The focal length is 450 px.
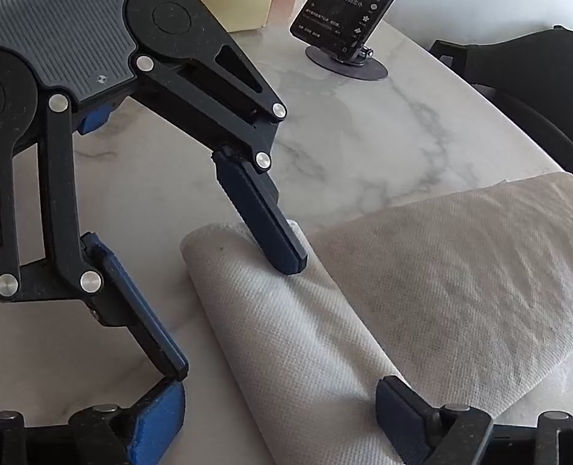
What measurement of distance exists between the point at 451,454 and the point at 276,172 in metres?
0.223

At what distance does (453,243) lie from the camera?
0.703ft

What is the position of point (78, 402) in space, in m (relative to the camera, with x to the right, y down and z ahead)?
(-0.079, 0.062, 0.150)

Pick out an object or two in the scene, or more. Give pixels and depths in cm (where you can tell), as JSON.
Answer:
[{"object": "bag", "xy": [306, 348], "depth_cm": 16.7}, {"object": "stand", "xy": [348, 67]}]

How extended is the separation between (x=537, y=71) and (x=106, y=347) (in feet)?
3.943

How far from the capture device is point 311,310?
18.0 cm

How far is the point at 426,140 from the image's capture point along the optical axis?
362 mm

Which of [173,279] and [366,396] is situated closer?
[366,396]

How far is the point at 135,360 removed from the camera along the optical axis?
0.557 feet

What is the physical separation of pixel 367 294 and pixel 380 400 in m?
0.062

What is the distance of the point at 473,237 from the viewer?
8.54 inches

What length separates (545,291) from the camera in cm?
20.2

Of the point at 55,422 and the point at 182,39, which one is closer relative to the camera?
the point at 55,422

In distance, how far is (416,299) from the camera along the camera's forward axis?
192 millimetres

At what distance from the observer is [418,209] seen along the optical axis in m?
0.234

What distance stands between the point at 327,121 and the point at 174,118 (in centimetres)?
18.9

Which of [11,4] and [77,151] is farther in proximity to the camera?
[77,151]

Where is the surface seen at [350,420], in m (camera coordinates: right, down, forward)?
(0.023, 0.065, 0.148)
